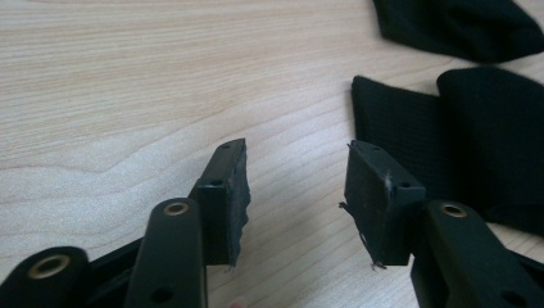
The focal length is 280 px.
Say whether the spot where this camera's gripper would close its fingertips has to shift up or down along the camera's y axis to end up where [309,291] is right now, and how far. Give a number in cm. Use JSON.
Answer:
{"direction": "down", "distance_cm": 4.6}

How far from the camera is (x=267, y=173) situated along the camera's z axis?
0.13 meters

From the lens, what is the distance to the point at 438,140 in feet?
0.51

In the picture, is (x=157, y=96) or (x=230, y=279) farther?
(x=157, y=96)

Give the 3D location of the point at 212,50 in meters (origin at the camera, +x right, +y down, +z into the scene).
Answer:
(-0.033, -0.057, 0.153)

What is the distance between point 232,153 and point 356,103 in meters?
0.09

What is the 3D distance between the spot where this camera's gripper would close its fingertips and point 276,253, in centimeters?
3.4

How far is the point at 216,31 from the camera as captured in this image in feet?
0.53

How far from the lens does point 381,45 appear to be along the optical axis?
0.598 feet

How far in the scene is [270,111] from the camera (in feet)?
0.47

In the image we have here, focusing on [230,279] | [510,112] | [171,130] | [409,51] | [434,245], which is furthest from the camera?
[409,51]

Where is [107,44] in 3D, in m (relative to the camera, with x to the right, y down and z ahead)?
(-0.085, -0.056, 0.142)

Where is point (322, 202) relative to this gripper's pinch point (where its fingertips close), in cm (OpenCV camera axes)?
(1.3, 1.4, 1.3)

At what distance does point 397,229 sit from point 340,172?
0.06m

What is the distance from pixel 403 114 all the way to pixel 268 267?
112mm

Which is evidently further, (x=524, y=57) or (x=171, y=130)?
(x=524, y=57)

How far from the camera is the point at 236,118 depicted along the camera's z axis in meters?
0.14

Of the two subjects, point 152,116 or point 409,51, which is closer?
point 152,116

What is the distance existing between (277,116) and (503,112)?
0.13m

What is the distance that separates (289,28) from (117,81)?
0.10m

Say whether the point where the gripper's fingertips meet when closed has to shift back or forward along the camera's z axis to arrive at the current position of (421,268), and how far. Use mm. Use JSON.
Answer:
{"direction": "back", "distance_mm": 46}

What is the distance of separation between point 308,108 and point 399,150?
0.05 metres

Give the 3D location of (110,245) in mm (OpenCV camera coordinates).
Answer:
(-60, 34, 103)

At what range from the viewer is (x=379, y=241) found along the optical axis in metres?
0.08

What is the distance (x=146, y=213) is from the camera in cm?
11.0

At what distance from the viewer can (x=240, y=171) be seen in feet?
0.29

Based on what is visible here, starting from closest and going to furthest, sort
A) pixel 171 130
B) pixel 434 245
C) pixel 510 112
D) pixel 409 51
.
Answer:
pixel 434 245 → pixel 171 130 → pixel 510 112 → pixel 409 51
